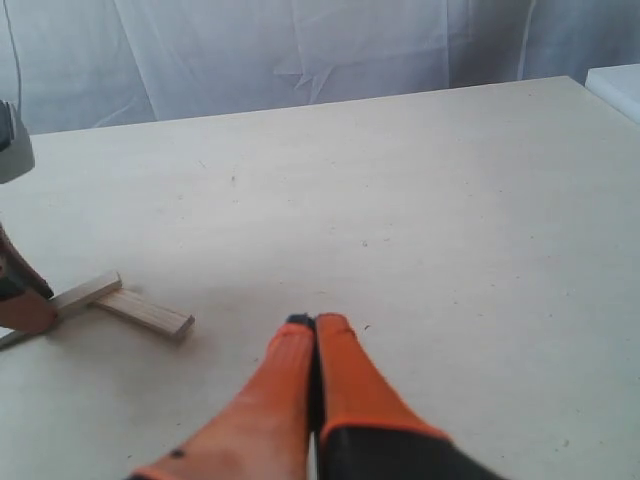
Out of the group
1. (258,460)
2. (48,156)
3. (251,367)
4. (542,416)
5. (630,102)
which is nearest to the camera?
(258,460)

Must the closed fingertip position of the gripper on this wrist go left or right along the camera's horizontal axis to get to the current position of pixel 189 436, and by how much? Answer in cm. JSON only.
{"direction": "left", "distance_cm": 7.5}

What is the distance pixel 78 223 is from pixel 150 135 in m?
0.188

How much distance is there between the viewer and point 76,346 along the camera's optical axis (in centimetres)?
35.6

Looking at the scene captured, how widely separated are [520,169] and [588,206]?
0.252 feet

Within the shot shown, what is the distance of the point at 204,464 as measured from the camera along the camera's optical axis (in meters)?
0.060

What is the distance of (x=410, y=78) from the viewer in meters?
0.752

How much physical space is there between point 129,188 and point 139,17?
32.0 centimetres

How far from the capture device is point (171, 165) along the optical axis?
0.564m

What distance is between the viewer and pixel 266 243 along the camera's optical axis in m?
0.430

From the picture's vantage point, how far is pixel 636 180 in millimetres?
453

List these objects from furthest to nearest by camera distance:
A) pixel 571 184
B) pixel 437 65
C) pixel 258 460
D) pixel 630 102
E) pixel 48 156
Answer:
pixel 437 65, pixel 48 156, pixel 630 102, pixel 571 184, pixel 258 460

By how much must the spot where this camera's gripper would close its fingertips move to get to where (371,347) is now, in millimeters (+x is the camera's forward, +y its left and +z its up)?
(209, -36, -53)

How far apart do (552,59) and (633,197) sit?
362mm

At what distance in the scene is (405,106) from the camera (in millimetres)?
633

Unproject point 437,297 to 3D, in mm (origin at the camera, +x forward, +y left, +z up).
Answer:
(359, -86, -57)

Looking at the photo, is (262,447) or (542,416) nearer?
(262,447)

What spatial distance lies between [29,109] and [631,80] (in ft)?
2.815

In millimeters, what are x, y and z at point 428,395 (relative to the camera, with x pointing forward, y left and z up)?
(296, -66, -105)

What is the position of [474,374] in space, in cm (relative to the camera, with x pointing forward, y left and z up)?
(30.5, -9.6, -9.5)

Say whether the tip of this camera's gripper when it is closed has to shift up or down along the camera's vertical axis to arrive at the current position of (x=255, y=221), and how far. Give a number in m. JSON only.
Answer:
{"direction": "up", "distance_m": 0.030}

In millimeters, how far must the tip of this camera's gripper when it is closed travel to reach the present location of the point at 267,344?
229

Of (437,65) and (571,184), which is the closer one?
(571,184)

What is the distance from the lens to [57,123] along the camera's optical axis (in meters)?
0.812

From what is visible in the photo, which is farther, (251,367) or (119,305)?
(119,305)

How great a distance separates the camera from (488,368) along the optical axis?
0.307 metres

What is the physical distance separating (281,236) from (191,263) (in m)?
0.080
